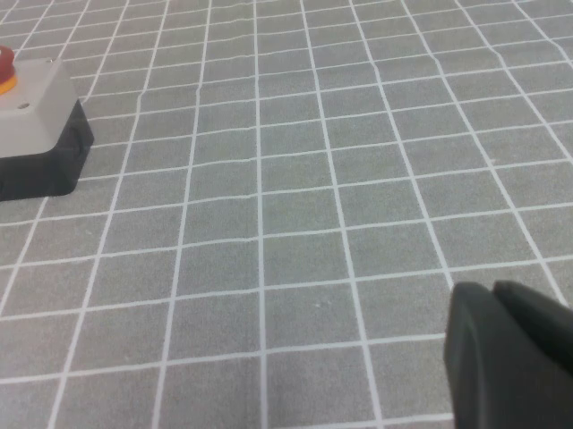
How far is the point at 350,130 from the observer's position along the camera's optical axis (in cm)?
38.8

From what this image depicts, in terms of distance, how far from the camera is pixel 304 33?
1.682 feet

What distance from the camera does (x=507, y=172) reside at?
13.24 inches

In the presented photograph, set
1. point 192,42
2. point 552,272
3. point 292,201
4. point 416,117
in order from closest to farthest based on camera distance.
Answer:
1. point 552,272
2. point 292,201
3. point 416,117
4. point 192,42

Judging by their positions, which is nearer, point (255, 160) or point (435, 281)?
point (435, 281)

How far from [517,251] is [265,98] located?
0.753 feet

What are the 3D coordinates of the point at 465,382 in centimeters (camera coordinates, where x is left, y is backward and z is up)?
(-3.5, -10.3, -3.1)

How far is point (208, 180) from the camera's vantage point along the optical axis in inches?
14.30

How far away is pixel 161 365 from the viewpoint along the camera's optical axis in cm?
26.2

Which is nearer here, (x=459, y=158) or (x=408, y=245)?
(x=408, y=245)

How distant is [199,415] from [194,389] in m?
0.013

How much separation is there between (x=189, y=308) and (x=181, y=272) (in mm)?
28

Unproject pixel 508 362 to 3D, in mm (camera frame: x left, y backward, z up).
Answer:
(-34, -81, -21)

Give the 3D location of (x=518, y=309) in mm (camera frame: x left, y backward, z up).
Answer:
(-43, -99, -16)

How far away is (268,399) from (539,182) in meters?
0.208

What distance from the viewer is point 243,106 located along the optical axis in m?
0.428

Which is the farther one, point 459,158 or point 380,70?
point 380,70

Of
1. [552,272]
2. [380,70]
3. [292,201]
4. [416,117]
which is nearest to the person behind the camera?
[552,272]

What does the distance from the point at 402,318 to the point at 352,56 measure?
0.276 m

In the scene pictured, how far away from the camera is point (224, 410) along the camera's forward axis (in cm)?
24.2

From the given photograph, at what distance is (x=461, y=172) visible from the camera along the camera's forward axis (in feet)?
1.116

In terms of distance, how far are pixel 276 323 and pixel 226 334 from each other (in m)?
0.026

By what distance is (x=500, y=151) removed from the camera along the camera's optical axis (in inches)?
13.84
